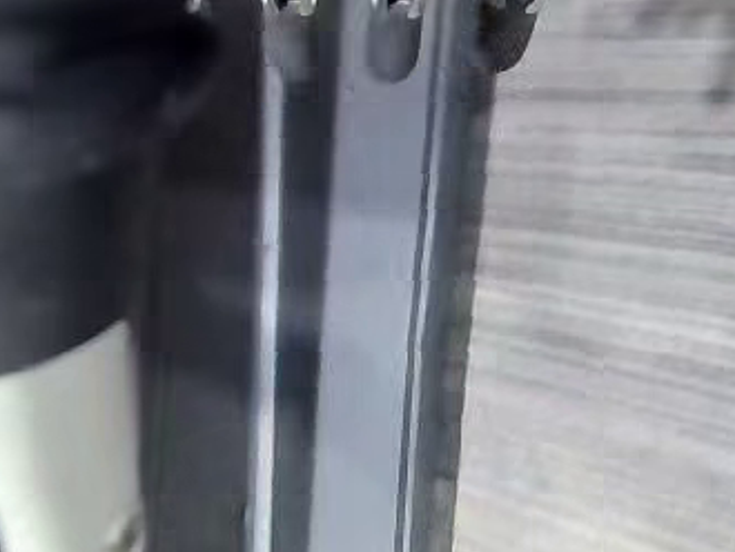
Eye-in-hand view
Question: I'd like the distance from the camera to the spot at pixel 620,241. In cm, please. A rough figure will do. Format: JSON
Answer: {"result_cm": 63}

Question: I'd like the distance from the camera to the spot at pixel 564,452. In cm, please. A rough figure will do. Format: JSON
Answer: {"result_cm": 66}

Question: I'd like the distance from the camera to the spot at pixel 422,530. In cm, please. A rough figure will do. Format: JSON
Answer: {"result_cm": 67}

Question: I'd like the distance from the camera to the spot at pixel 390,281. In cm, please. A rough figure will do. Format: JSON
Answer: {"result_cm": 60}

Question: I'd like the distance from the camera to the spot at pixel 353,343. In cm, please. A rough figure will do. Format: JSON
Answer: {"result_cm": 63}

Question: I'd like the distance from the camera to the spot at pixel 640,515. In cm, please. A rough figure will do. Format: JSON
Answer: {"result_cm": 63}

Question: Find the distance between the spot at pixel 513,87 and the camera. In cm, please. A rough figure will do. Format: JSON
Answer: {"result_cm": 65}

